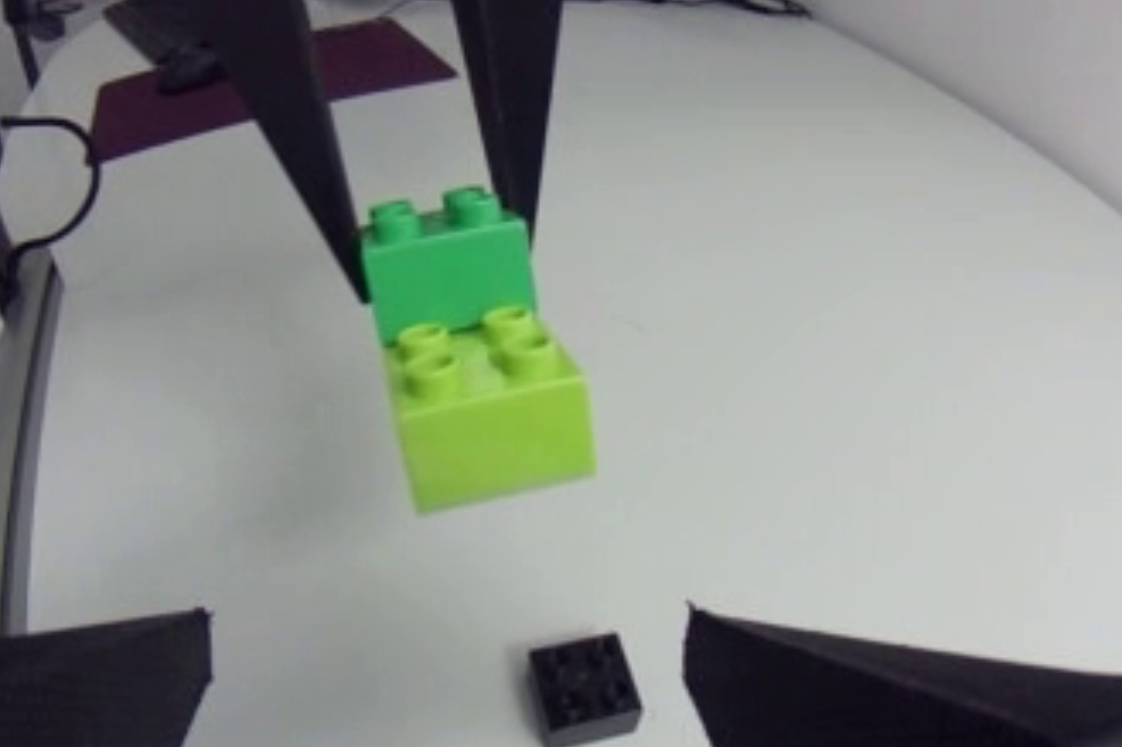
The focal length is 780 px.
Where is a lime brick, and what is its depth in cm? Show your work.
Pixel: (482, 383)
Endpoints: (395, 423), (586, 385)
Apparent span = √((586 - 395)² + (423 - 385)²) = 195 px
Physical span ≈ 3.2 cm
Distance = focal length · physical span / apparent span = 780 · 3.2 / 195 = 12.8 cm
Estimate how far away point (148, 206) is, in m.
0.53
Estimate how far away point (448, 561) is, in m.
0.30
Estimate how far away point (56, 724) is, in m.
0.07
